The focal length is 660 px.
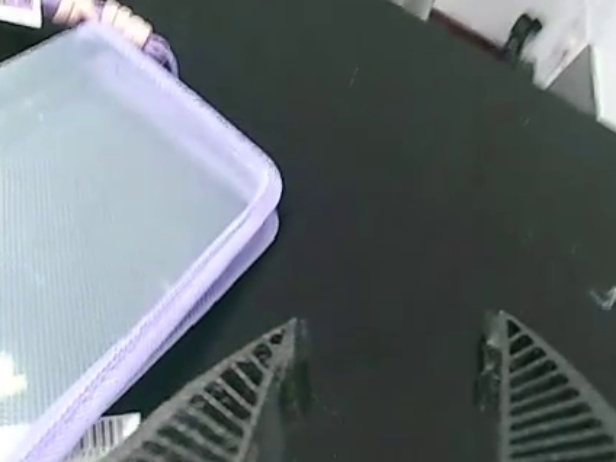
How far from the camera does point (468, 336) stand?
299 millimetres

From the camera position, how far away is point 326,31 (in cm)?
37.6

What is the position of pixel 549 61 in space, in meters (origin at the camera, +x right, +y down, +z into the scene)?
(0.369, -0.259, 0.989)

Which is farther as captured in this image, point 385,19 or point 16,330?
point 385,19

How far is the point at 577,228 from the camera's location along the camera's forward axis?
1.189ft

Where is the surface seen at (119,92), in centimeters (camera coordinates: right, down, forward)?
(-8.5, -6.3, 30.4)

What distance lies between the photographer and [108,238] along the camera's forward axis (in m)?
0.264

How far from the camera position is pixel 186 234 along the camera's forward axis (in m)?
0.277

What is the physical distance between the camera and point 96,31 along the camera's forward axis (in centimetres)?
30.7

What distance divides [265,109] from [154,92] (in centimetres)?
5.4

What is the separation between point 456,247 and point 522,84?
0.152 metres

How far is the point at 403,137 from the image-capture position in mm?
353

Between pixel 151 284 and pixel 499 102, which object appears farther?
pixel 499 102

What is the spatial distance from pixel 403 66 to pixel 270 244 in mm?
158

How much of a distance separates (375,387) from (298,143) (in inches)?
4.92

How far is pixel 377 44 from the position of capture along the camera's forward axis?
0.387 metres

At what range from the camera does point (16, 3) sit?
11.84 inches

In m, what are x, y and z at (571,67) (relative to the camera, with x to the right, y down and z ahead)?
(0.368, -0.229, 0.904)

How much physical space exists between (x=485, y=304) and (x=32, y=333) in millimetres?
196

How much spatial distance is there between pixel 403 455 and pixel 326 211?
4.47 inches
